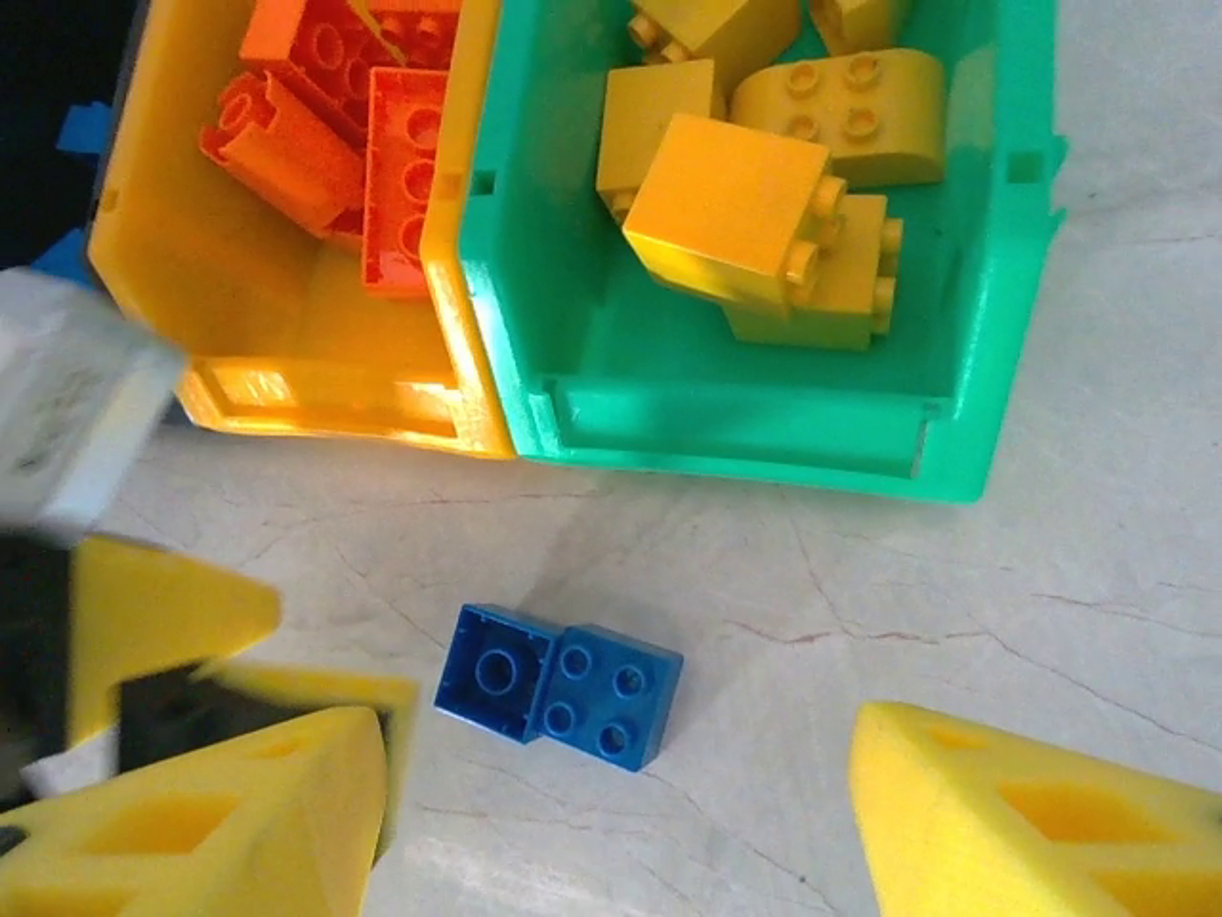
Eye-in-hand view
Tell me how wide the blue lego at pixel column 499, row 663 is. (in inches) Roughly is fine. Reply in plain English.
Just about 1 inch.

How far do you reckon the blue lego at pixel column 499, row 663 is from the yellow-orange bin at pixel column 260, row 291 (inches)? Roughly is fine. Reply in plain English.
Estimated: 6 inches.

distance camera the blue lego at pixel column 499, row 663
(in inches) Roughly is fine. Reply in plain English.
I'd say 9 inches.

